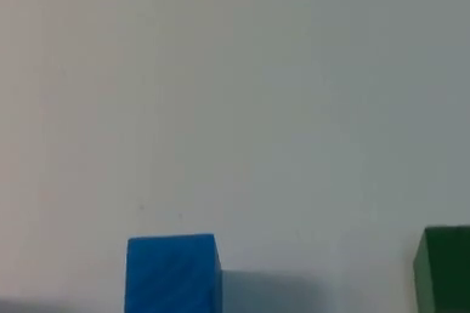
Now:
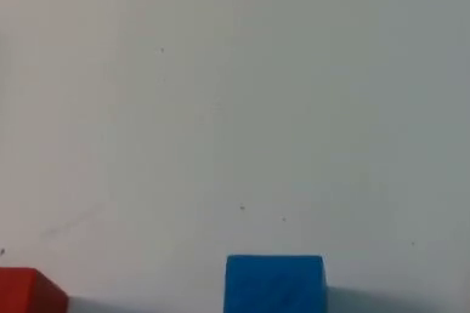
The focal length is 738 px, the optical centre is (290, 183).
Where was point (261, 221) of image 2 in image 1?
[160, 218]
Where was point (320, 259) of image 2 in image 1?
[212, 236]
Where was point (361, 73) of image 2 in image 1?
[246, 87]
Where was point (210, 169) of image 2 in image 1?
[111, 175]
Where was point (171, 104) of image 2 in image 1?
[73, 120]
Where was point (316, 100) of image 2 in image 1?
[207, 111]
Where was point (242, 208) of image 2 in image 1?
[142, 207]
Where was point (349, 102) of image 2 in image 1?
[236, 112]
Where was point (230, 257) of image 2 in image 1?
[130, 240]
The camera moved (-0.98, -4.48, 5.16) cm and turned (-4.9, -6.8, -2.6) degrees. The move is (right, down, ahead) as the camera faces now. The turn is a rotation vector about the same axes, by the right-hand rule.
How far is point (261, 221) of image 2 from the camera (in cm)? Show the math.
Same point in image 1: (160, 218)
Lens distortion: small
Without the rotation = (160, 218) rotated by (4.9, 6.8, 2.6) degrees = (249, 151)
Shift in y = 151 − 221 = -70 px
Pixels from centre = 151 − 183 = -32 px
Depth = (focal length × move down − pixels from centre × move ahead) / shift = (738 × (-4.48) − (-32) × 5.16) / (-70) = (-3306.24 − (-165.12)) / (-70) = -3141.12 / (-70) = 44.9 cm
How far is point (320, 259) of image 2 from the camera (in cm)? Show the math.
Same point in image 1: (212, 236)
Lens distortion: small
Without the rotation = (212, 236) rotated by (4.9, 6.8, 2.6) degrees = (299, 171)
Shift in y = 171 − 259 = -88 px
Pixels from centre = 171 − 183 = -12 px
Depth = (focal length × move down − pixels from centre × move ahead) / shift = (738 × (-4.48) − (-12) × 5.16) / (-88) = (-3306.24 − (-61.92)) / (-88) = -3244.32 / (-88) = 36.9 cm
